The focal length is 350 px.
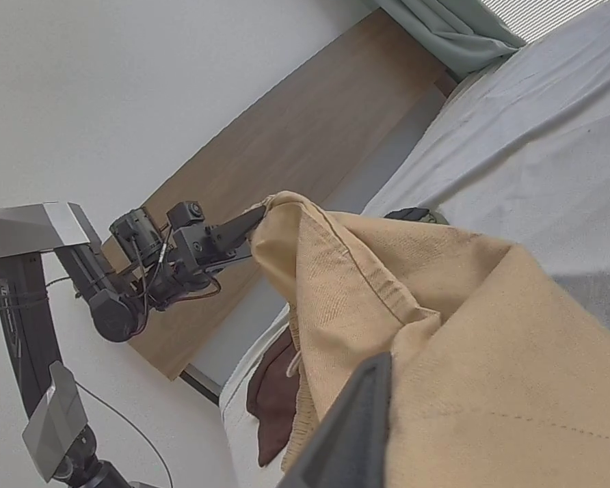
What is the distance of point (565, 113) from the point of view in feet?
1.53

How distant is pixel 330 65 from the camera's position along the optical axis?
116.4cm

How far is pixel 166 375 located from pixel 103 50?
1002 millimetres

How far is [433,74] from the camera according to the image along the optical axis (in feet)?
4.11

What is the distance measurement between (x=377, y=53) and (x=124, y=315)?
1.21m

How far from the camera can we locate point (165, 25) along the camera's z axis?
1070mm

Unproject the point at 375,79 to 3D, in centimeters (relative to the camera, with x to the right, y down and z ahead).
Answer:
(24.6, -60.4, 119.7)

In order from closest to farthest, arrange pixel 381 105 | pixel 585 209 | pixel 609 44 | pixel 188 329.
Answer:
pixel 585 209 < pixel 609 44 < pixel 188 329 < pixel 381 105

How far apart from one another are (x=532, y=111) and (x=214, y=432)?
3.917 feet

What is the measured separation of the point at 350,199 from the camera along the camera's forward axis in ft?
3.87

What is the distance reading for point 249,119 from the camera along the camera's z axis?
1093 millimetres

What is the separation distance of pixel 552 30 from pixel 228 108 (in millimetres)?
1105

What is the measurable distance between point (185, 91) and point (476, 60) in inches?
40.26

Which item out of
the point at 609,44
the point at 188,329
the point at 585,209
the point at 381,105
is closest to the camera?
the point at 585,209

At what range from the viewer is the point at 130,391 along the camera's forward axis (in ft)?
3.25

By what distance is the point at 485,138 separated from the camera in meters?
0.70

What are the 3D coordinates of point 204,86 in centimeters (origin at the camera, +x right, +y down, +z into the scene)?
(-34.7, -49.8, 110.0)

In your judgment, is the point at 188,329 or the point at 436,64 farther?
the point at 436,64

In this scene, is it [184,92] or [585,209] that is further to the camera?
[184,92]

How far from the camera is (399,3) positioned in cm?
108.6

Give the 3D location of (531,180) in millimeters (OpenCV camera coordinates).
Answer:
(340, -87, 457)

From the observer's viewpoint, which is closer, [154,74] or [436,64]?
[154,74]

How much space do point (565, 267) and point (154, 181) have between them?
3.468ft
